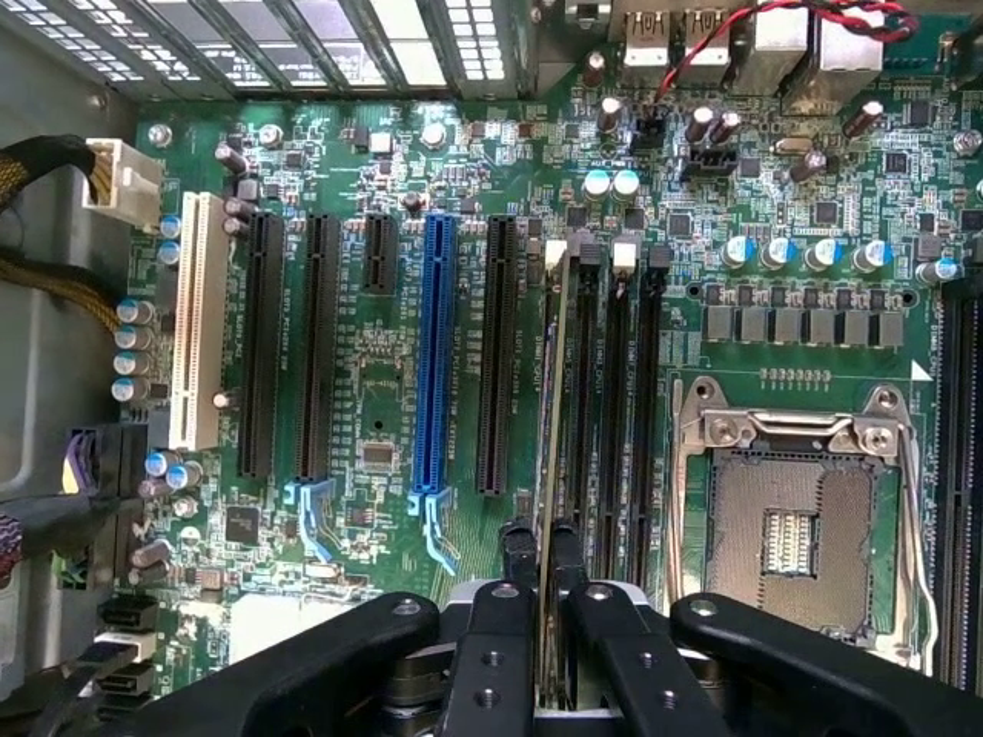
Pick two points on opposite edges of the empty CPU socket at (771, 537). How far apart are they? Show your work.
True size: about 4.8 cm
Edge pixels: (710, 532), (869, 545)
Size in pixels = sqrt((869 - 710)^2 + (545 - 532)^2) = 160 px
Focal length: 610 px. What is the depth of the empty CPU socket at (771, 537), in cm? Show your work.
Distance from the camera = focal length * true size / size in pixels = 610 * 4.8 / 160 = 18.3 cm
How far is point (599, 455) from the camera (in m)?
0.196
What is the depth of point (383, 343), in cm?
20.7
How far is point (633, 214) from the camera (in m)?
0.198
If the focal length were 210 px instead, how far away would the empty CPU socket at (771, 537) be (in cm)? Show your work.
Distance from the camera = focal length * true size / size in pixels = 210 * 4.8 / 160 = 6.3 cm
